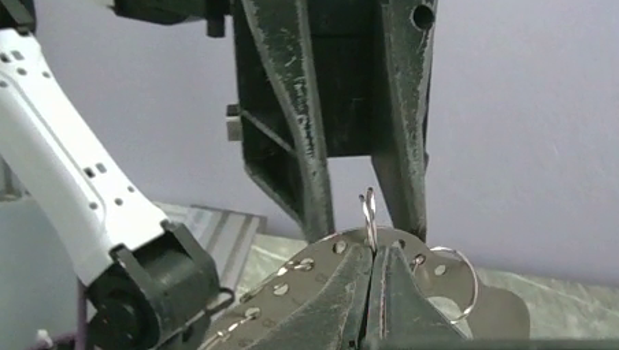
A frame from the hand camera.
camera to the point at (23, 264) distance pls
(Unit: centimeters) 66.6
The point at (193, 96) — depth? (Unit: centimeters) 73.7
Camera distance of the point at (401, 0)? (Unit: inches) 7.8
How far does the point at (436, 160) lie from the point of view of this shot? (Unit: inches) 28.5
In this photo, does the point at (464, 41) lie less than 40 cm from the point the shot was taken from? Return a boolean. false
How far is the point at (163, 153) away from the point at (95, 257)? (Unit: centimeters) 33.9
